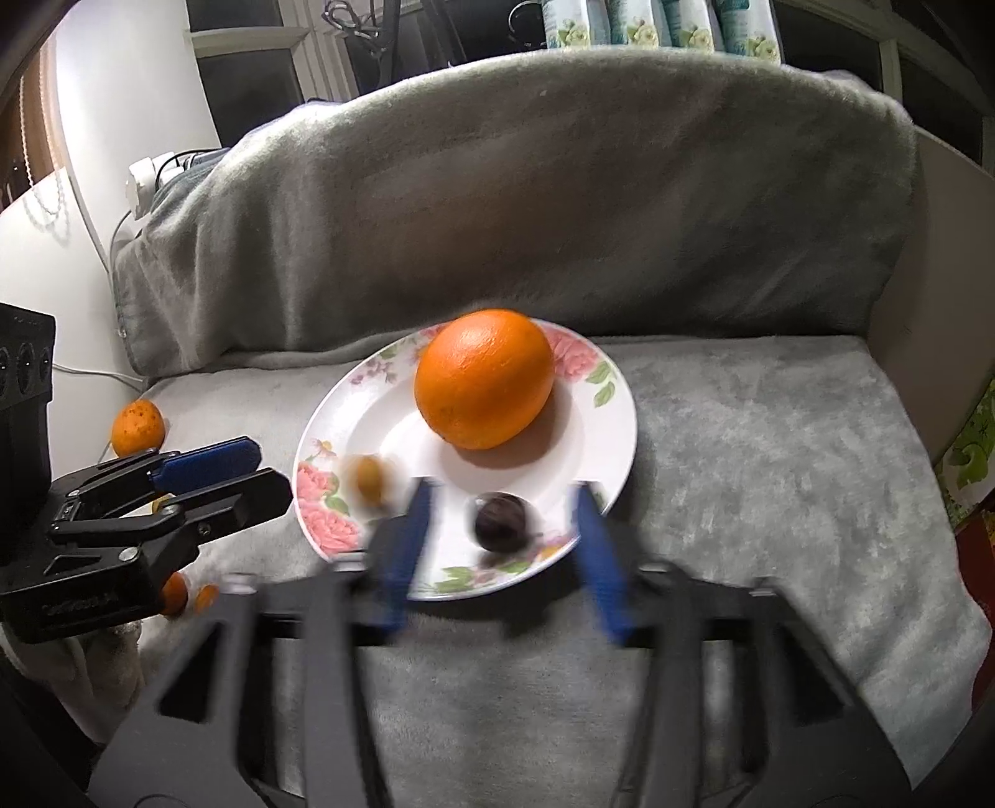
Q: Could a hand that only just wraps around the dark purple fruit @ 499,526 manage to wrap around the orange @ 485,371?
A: No.
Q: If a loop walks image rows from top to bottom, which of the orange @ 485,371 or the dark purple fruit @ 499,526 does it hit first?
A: The orange.
